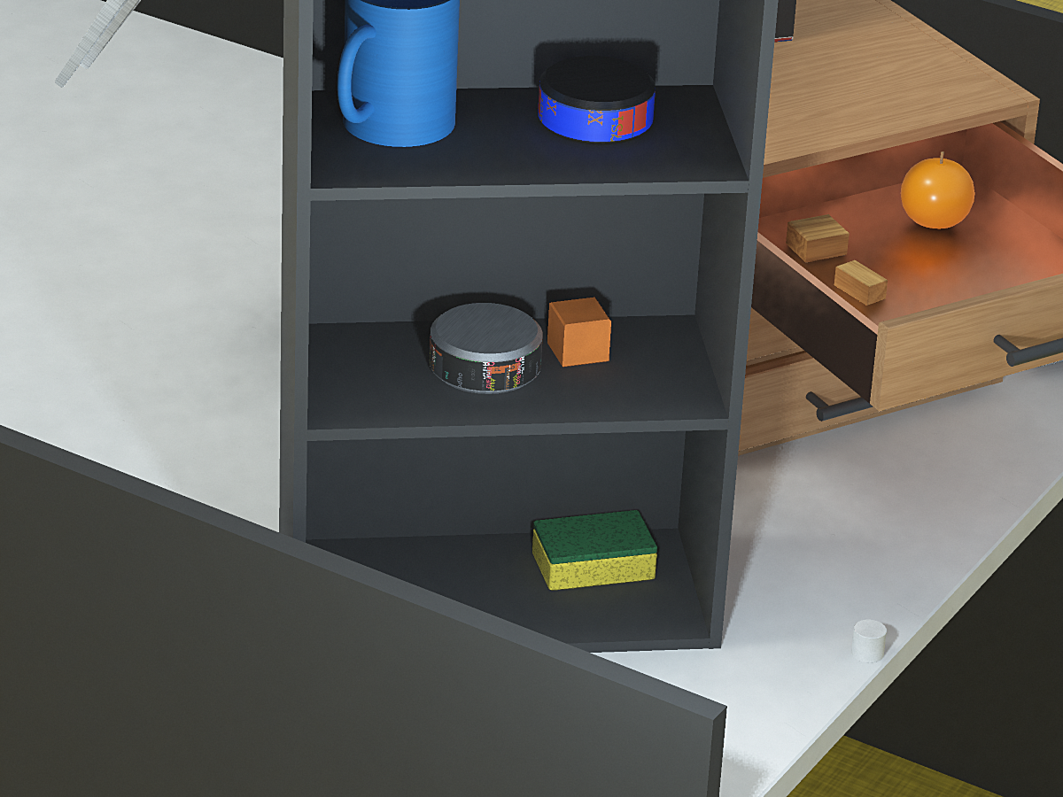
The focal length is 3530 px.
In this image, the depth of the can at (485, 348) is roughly 264 cm.
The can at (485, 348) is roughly 8 cm across.
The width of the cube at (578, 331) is 5 cm.
